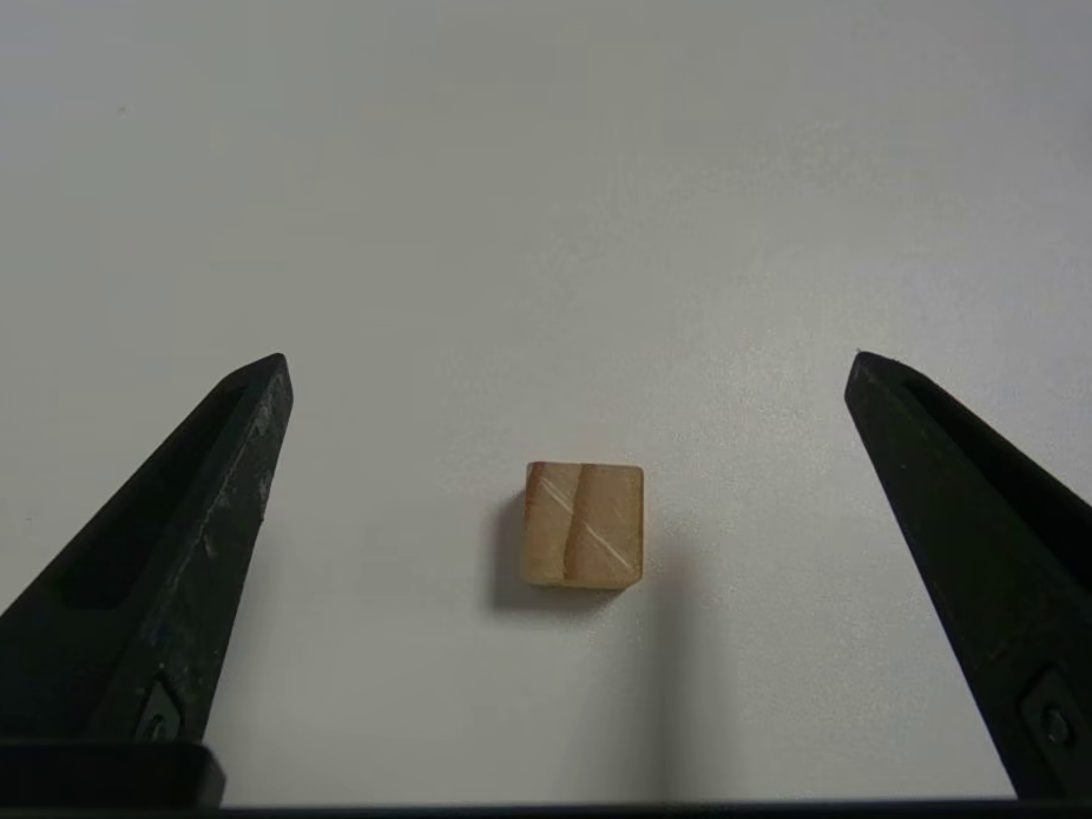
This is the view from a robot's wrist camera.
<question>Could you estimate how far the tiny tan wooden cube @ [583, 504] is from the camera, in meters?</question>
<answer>I'd estimate 0.160 meters.</answer>
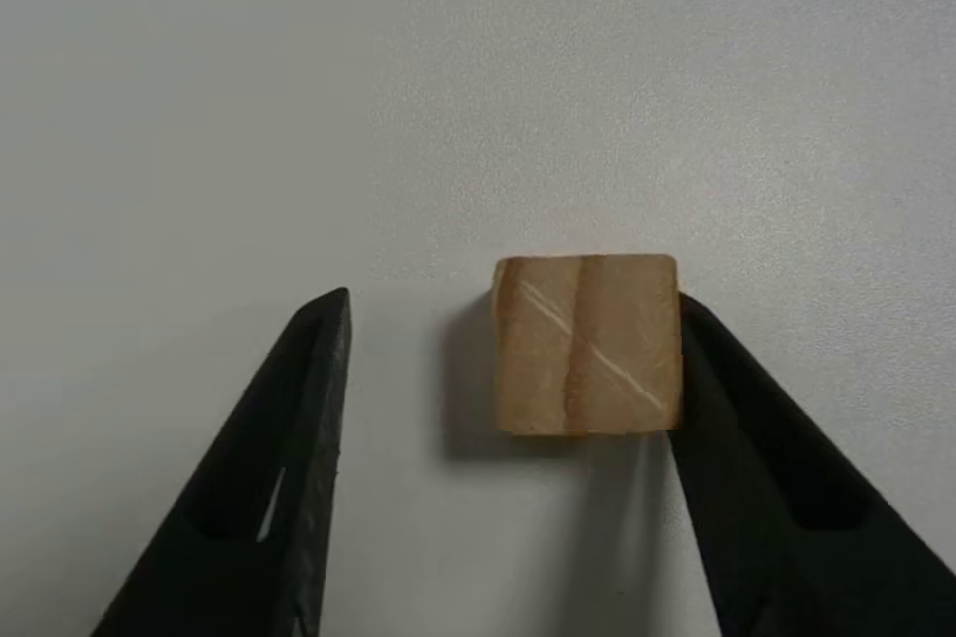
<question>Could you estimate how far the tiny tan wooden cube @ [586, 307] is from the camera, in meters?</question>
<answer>I'd estimate 0.104 meters.</answer>
